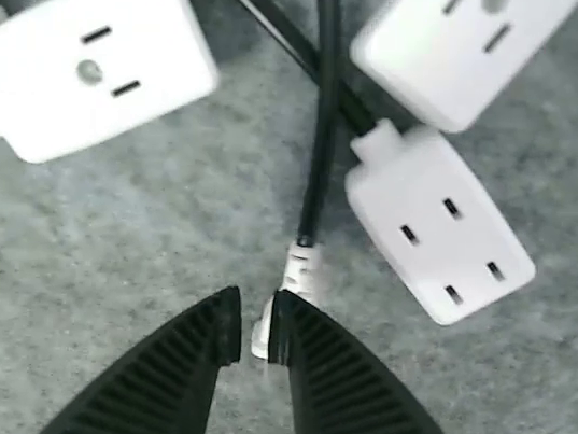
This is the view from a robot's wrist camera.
camera to the spot at pixel (492, 222) distance pls
Report lengths in cm. 12.3
What's the distance from my viewpoint to the spot at pixel (337, 218) in cm? 14.5
ok so the spot at pixel (377, 145) and the spot at pixel (38, 61), which one is further away from the camera in this shot spot at pixel (377, 145)
How far does the spot at pixel (563, 266) lie from the point of view of this shot in cm? 15.2
